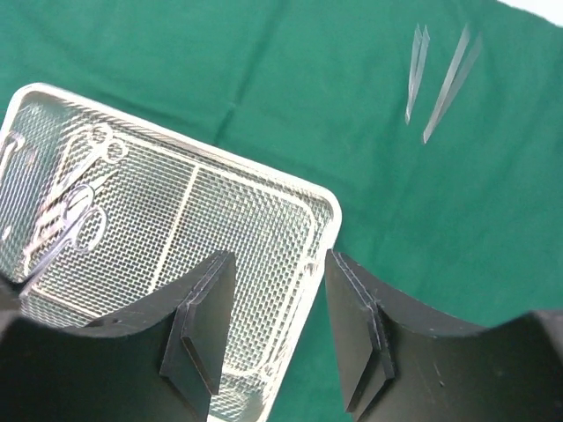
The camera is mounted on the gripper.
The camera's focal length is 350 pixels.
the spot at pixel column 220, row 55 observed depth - 0.402 m
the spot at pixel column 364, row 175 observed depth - 0.391 m
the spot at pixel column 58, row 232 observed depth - 0.406 m
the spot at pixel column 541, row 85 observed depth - 0.382 m
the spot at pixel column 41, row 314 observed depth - 0.393 m
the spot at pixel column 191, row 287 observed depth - 0.098 m
